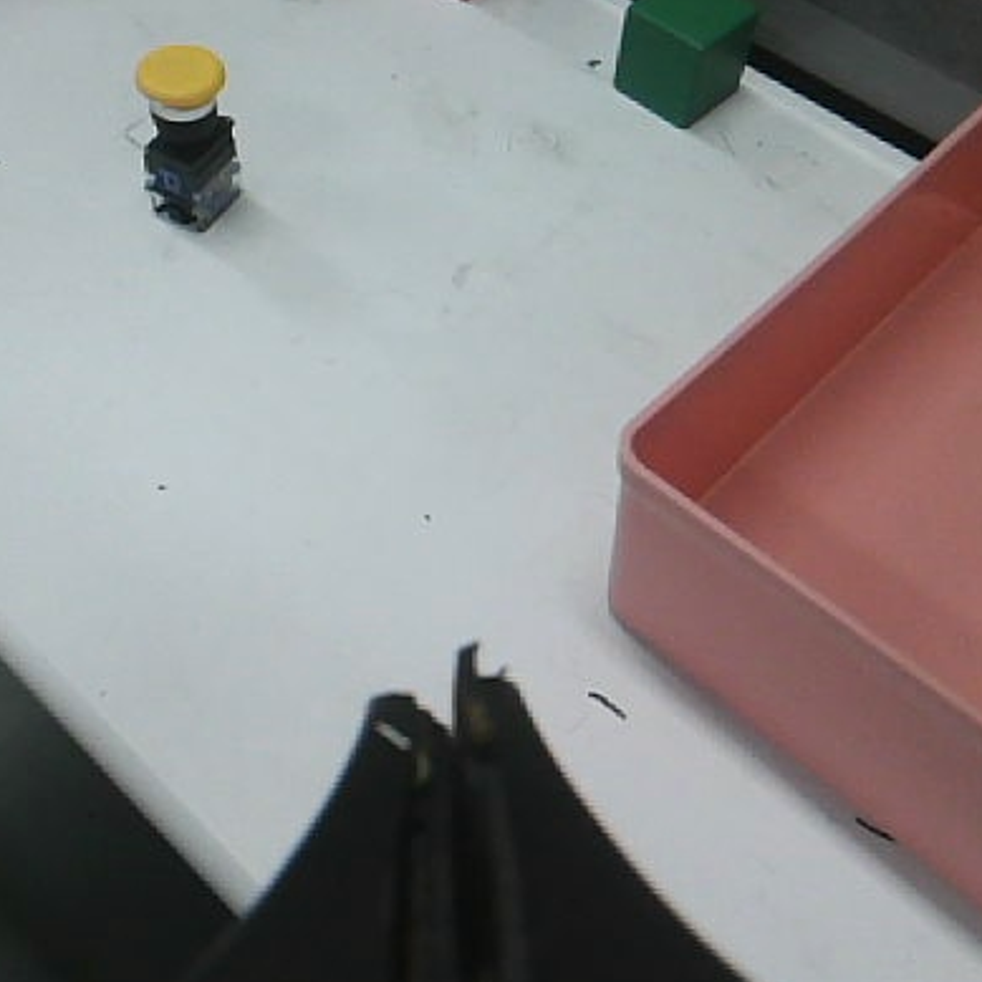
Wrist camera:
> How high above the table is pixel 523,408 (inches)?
0.0
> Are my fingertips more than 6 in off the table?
Yep.
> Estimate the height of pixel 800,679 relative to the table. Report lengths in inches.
2.2
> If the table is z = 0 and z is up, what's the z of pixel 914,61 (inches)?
1.9
